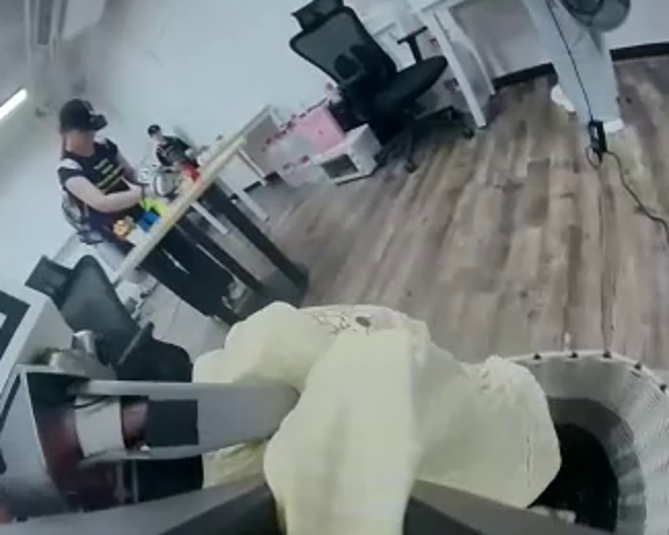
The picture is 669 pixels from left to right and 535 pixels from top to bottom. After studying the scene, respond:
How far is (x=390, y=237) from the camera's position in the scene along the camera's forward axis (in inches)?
57.85

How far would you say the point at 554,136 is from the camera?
1.241 metres

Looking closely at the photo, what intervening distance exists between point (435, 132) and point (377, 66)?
55.5 cm

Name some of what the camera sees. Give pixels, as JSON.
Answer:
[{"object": "garment", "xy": [350, 515]}, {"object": "basket", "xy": [643, 443]}]

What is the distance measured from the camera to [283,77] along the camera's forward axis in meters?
2.592

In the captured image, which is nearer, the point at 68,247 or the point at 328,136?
the point at 328,136

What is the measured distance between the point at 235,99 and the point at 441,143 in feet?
7.289

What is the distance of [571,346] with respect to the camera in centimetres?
65.7

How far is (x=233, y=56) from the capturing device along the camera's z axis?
8.455ft

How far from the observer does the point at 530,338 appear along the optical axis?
29.18 inches

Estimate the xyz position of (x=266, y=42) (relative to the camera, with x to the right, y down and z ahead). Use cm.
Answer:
(-55.7, -190.9, 236.6)

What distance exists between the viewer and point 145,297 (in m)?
4.331

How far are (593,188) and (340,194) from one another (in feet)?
5.112

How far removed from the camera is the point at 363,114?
5.734 feet

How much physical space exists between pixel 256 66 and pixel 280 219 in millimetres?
1435

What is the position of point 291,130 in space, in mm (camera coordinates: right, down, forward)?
(-353, -1141, 2528)

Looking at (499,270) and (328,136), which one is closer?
(499,270)

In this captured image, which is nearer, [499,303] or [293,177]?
[499,303]
